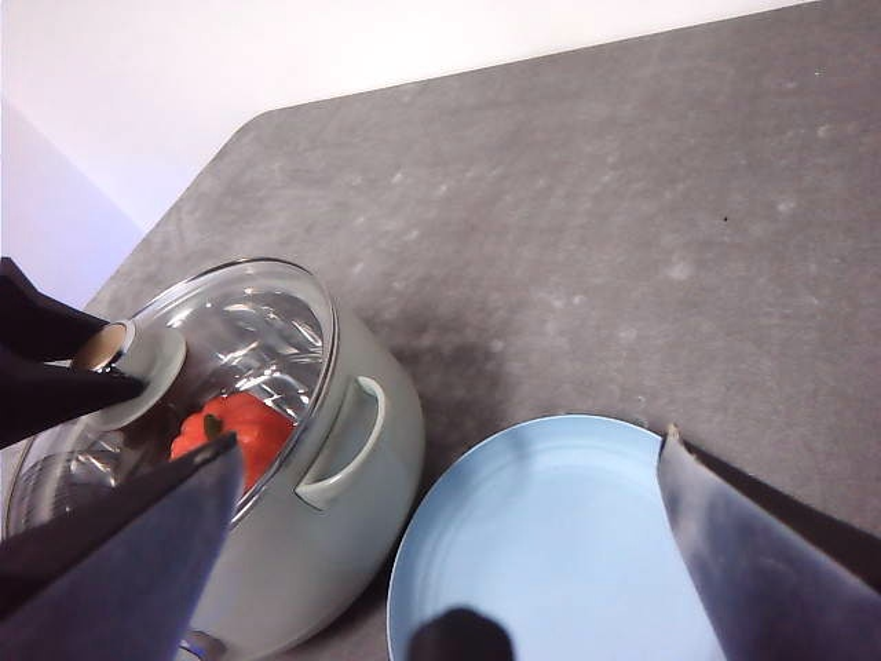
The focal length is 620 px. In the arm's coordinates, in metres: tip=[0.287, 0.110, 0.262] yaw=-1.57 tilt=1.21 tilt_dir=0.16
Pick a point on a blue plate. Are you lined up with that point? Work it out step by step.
Blue plate: pixel (543, 533)
Spot straight below the gripper: below the image
Error right in the image ≈ -0.035 m
Error up in the image ≈ 0.107 m
Image right, in the arm's axes = (cos(yaw), sin(yaw)) = (cos(-1.57), sin(-1.57)) = (0.001, -1.000)
Image up, in the arm's axes = (-sin(yaw), cos(yaw)) = (1.000, 0.001)
Move = error right · image right + error up · image up = -0.035 · (0.001, -1.000) + 0.107 · (1.000, 0.001) = (0.107, 0.035) m
Goal = tip + move = (0.287, 0.110) + (0.107, 0.035) = (0.394, 0.145) m
Distance to move = √(0.107² + 0.035²) = 0.113 m
Lined up (within 0.02 m)? 0.113 ≥ 0.02, so no
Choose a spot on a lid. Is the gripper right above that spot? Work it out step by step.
Lid: pixel (245, 327)
Spot straight below the gripper: below the image
Error right in the image ≈ -0.225 m
Error up in the image ≈ 0.261 m
Image right, in the arm's axes = (cos(yaw), sin(yaw)) = (cos(-1.57), sin(-1.57)) = (0.001, -1.000)
Image up, in the arm's axes = (-sin(yaw), cos(yaw)) = (1.000, 0.001)
Move = error right · image right + error up · image up = -0.225 · (0.001, -1.000) + 0.261 · (1.000, 0.001) = (0.261, 0.225) m
Goal = tip + move = (0.287, 0.110) + (0.261, 0.225) = (0.548, 0.335) m
Distance to move = √(0.261² + 0.225²) = 0.345 m
Lined up (within 0.02 m)? 0.345 ≥ 0.02, so no
